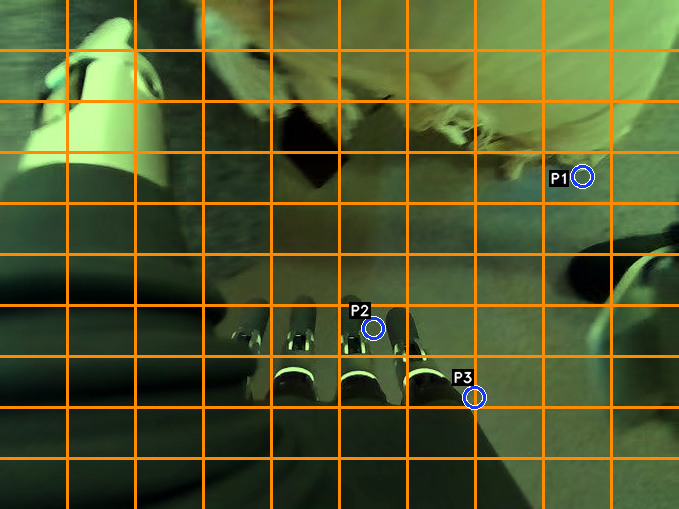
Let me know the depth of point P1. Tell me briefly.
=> It's about 31.1 cm away.
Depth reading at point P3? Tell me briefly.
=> About 36.7 cm from the camera.
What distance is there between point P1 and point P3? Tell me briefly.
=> Around 24.8 cm, point to point.
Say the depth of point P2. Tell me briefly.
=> The depth is 43.1 cm.
